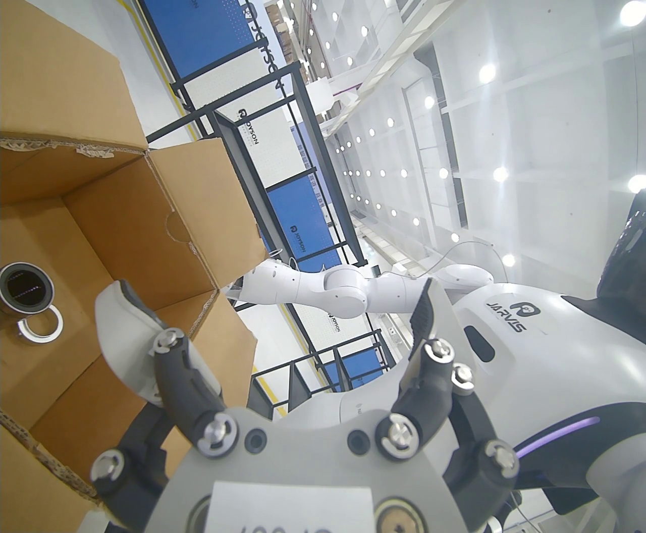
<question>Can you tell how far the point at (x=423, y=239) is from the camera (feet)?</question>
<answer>19.7 ft</answer>
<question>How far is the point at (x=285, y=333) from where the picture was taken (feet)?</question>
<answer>10.7 ft</answer>
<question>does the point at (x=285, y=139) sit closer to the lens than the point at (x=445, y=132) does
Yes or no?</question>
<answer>Yes</answer>
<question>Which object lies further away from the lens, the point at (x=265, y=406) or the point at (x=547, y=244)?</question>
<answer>The point at (x=547, y=244)</answer>
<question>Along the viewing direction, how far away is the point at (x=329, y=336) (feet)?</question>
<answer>12.4 ft</answer>
